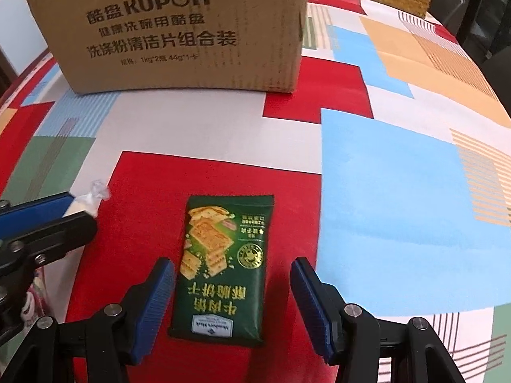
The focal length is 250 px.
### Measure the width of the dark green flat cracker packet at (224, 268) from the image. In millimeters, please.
46 millimeters

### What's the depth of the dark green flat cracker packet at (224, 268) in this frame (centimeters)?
12.5 centimeters

